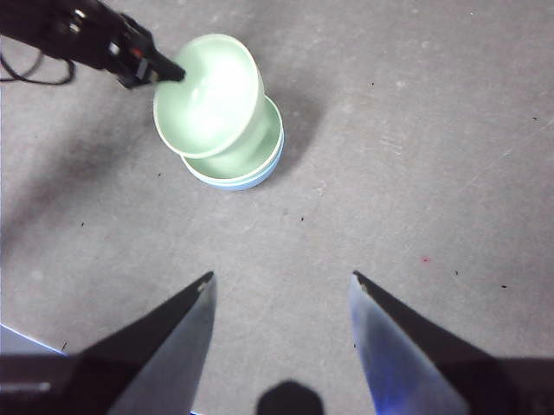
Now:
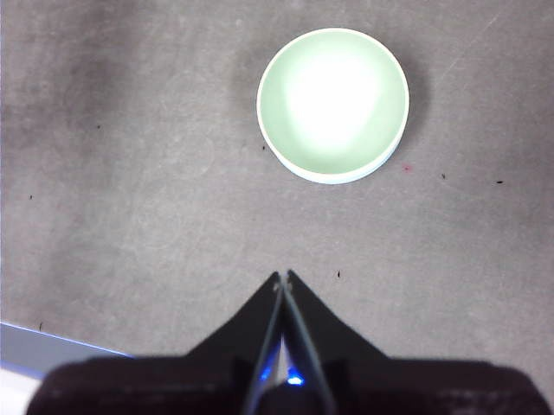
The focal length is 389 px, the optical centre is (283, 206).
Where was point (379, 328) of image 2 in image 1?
hidden
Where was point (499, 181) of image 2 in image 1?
[504, 286]
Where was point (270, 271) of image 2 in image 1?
[292, 331]
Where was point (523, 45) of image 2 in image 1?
[530, 176]
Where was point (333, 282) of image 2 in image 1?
[349, 352]
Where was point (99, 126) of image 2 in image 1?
[160, 174]
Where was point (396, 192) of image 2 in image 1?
[414, 279]
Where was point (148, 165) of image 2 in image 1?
[197, 215]
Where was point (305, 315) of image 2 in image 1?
on the gripper
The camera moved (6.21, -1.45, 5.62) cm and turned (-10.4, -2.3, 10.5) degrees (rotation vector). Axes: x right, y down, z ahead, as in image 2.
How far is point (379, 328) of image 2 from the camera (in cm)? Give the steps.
Same point in image 1: hidden, so can't triangulate
Depth: about 39.5 cm
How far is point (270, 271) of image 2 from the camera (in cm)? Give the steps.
Same point in image 1: (292, 331)
Lens distortion: small
Corrected for the turn = (292, 331) rotated by (10.4, 2.3, -10.5) degrees = (322, 252)
Parallax in x = 322 - 270 = 52 px
Pixels from centre = 322 - 283 = 39 px
Depth = (focal length * move right - pixels from centre * move ahead) / parallax = (389 * 6.21 - 39 * 5.62) / 52 = (2415.69 - 219.18) / 52 = 2196.51 / 52 = 42.2 cm
